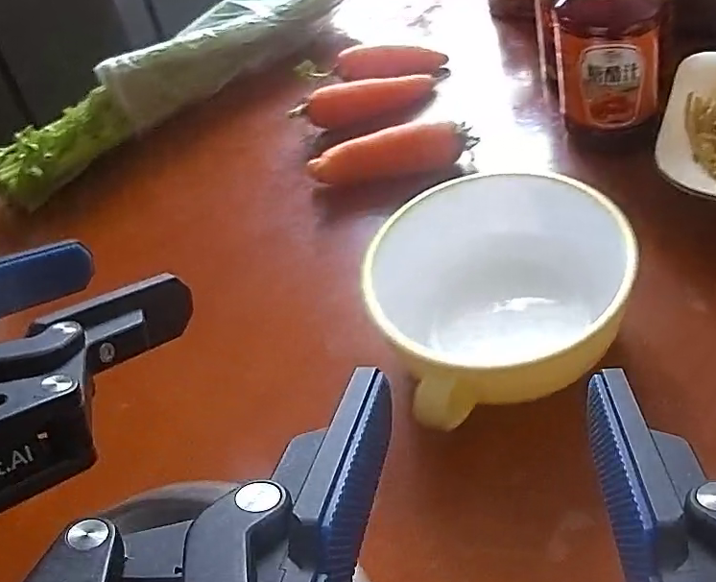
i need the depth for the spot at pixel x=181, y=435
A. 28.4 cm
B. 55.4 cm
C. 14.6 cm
A. 28.4 cm
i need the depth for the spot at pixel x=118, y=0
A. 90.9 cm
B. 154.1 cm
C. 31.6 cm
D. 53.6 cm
A. 90.9 cm
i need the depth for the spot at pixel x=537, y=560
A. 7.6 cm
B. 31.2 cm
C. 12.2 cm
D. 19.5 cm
D. 19.5 cm
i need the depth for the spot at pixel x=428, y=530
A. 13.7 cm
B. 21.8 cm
B. 21.8 cm
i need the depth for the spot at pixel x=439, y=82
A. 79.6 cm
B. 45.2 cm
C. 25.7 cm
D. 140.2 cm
B. 45.2 cm
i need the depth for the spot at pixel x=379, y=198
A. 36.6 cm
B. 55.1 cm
A. 36.6 cm
